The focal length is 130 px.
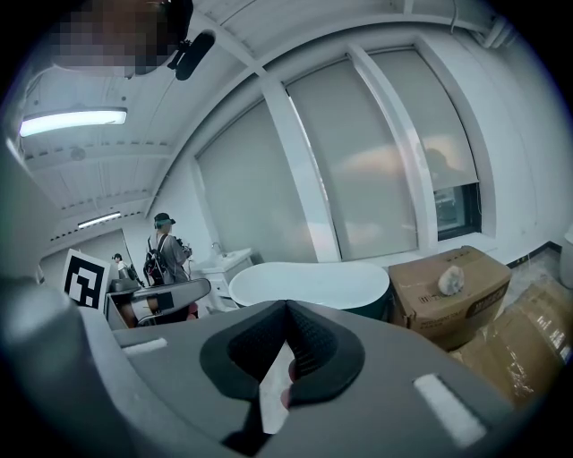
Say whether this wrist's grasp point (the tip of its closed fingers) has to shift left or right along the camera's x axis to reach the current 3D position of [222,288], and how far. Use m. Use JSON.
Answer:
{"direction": "left", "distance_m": 0.716}

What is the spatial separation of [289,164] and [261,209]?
653 mm

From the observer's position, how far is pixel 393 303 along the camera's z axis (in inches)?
26.62

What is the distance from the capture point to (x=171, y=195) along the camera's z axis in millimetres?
2206

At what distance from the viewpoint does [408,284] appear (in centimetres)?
61.1

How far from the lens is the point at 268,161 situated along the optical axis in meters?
1.427

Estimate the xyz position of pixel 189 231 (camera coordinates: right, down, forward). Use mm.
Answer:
(-1803, 10, 2161)

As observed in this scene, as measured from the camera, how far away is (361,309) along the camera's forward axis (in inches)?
25.27

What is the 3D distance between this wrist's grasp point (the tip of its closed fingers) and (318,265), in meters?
1.249

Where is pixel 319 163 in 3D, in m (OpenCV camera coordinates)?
(0.309, -0.666, 1.233)

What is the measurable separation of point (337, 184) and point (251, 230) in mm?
1193

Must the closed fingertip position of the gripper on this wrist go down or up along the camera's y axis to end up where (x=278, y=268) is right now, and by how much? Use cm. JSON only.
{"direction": "down", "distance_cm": 36.7}

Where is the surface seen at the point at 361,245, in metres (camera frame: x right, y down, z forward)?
(0.746, 0.151, 1.271)

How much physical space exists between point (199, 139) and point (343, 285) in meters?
2.671

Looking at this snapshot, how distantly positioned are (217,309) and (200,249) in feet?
3.513

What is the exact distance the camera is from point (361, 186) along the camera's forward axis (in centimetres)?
113.8

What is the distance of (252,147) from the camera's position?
145.1 centimetres

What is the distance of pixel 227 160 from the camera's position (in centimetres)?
164.2

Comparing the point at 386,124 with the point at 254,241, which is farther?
the point at 254,241

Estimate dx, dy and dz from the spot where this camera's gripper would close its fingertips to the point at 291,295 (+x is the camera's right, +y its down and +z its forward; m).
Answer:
(0.047, 0.665, 1.301)

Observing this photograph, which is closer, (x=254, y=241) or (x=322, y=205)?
(x=322, y=205)

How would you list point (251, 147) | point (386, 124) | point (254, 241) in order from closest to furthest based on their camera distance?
point (386, 124) < point (251, 147) < point (254, 241)

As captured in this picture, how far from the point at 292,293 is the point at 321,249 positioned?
60.0cm

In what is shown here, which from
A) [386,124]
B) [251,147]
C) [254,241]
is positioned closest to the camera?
[386,124]

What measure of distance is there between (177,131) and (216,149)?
65.2 cm

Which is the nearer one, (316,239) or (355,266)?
(355,266)

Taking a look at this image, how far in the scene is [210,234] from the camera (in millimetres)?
1957
